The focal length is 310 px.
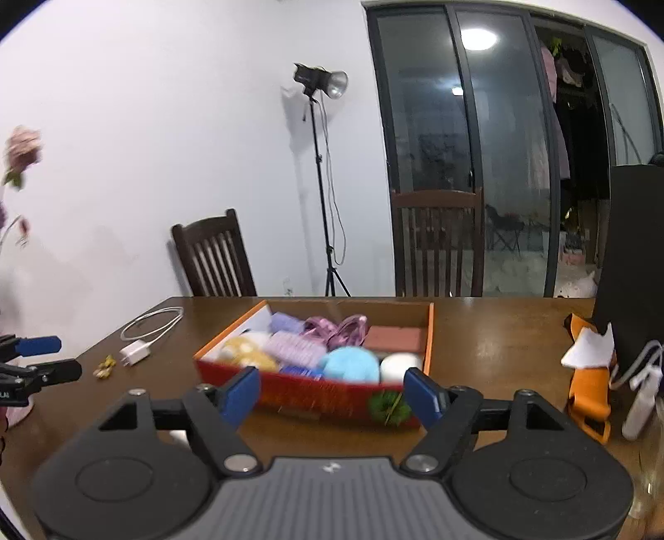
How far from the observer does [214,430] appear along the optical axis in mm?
67

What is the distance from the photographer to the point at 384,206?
1.897 metres

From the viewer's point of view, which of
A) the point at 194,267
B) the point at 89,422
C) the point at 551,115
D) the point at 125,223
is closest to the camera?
the point at 89,422

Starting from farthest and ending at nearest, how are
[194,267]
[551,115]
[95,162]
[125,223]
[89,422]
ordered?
[551,115] → [194,267] → [125,223] → [95,162] → [89,422]

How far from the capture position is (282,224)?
5.870 ft

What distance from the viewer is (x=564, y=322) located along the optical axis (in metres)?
0.484

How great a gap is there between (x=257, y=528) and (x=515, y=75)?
2349 millimetres

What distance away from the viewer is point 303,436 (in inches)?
13.79

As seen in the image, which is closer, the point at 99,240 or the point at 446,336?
the point at 446,336

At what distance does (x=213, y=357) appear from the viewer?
448mm

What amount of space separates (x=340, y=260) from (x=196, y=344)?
153.0cm

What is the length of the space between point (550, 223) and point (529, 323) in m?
1.658

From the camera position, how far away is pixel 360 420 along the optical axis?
1.195 ft

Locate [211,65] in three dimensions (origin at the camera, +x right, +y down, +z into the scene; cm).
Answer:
(-54.1, -103.7, 98.9)

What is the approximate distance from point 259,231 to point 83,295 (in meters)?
1.016

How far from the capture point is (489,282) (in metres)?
2.054

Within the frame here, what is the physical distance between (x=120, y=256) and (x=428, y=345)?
0.847 meters

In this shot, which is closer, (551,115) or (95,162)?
(95,162)

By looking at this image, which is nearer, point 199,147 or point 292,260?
point 199,147

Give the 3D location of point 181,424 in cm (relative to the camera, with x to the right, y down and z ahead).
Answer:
(-4.7, 3.9, 8.3)

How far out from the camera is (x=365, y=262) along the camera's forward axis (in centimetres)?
204.8

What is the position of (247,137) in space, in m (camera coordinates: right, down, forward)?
(-0.430, -0.815, 1.358)

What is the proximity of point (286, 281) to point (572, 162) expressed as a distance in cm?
265.1
